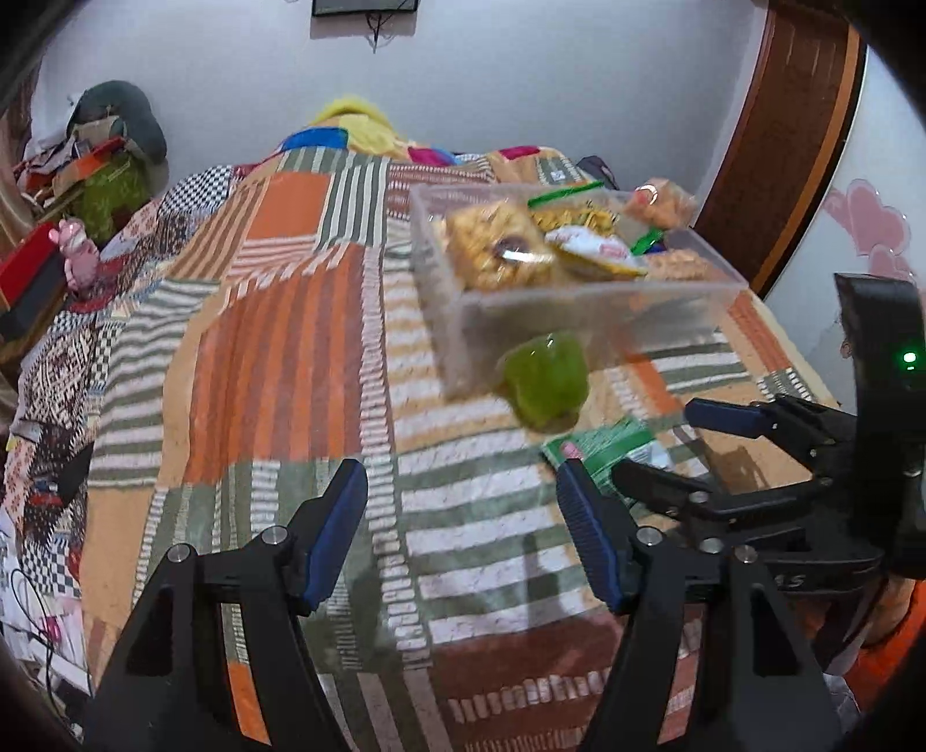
**Question:** I'm trying to tell which is farther from the camera, the green snack packet or the bed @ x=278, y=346.
**Answer:** the bed

**Question:** narrower than 11 centimetres, the green jelly cup? (yes/no)
**Answer:** yes

**Question:** How far away does the green jelly cup sit from the point where this was shot? In centimeters, please.
**Answer:** 19.1 centimetres

